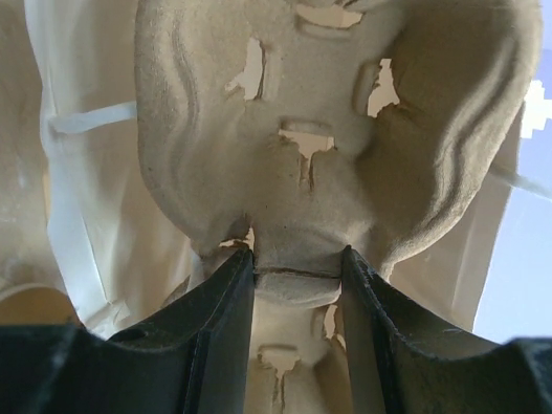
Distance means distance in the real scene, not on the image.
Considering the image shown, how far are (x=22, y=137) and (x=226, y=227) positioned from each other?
203 millimetres

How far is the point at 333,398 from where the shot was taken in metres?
0.168

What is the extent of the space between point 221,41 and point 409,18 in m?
0.059

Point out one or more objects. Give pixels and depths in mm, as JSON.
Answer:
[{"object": "cup carrier", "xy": [335, 104], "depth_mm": 151}]

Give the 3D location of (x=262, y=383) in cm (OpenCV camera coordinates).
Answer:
(-0.5, 7.2, 17.0)

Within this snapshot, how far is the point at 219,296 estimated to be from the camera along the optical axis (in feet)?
0.319

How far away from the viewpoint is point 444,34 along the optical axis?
0.119 meters

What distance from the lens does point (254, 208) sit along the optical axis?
14.4cm

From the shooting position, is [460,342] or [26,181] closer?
[460,342]

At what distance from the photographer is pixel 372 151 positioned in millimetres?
154

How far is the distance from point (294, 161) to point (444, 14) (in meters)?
0.069

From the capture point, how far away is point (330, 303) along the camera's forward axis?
0.151 metres

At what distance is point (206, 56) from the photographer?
125 mm

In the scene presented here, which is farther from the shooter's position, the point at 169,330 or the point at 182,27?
the point at 182,27

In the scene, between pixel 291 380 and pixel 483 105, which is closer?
pixel 483 105

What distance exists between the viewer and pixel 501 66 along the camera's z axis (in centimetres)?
10.7

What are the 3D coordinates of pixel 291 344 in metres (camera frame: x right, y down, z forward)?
(0.007, 0.057, 0.170)
